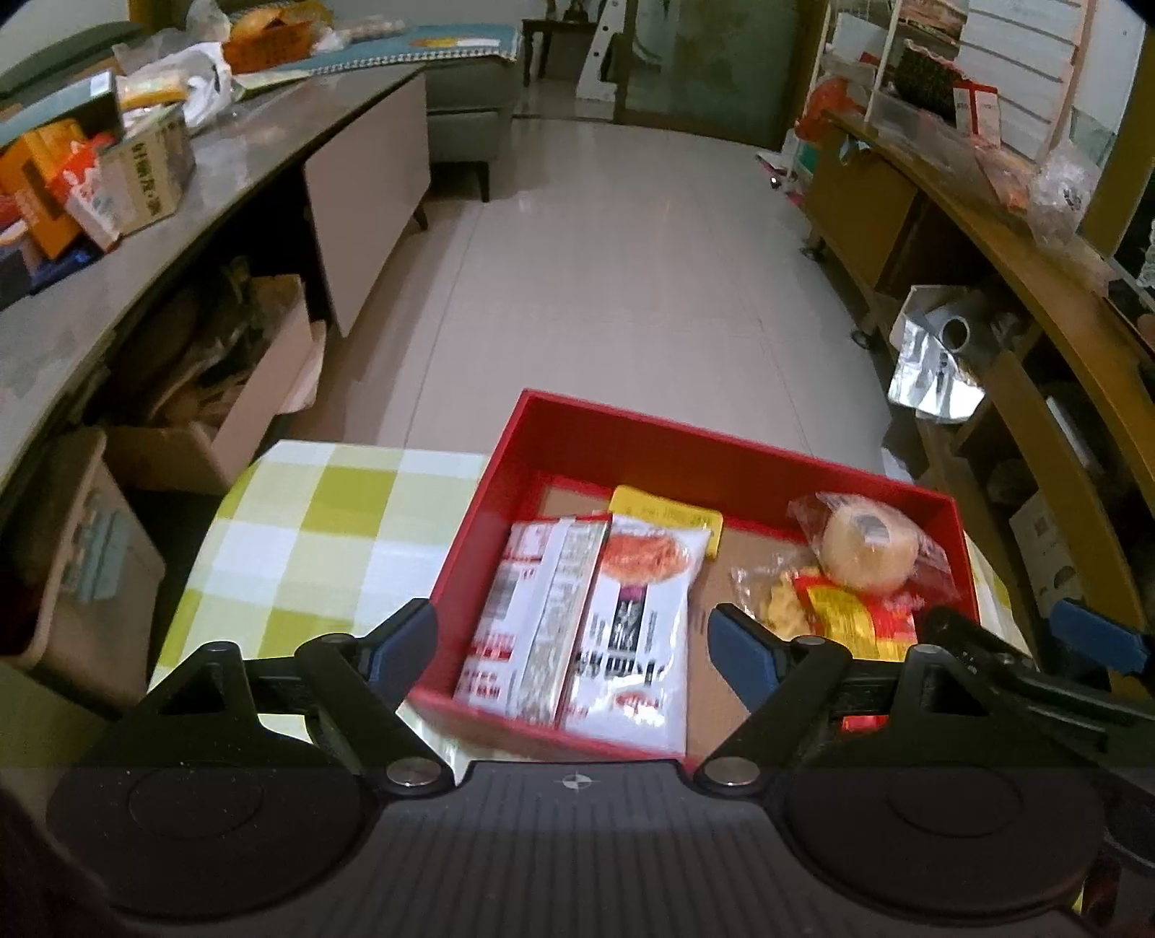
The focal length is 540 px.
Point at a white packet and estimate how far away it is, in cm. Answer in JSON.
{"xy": [627, 679], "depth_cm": 25.0}
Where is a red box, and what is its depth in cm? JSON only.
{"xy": [555, 444], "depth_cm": 33.5}
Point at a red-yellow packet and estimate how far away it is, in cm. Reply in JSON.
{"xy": [875, 626], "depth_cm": 24.6}
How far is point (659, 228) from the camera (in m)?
1.198
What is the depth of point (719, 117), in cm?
183.8
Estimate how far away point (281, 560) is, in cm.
30.1
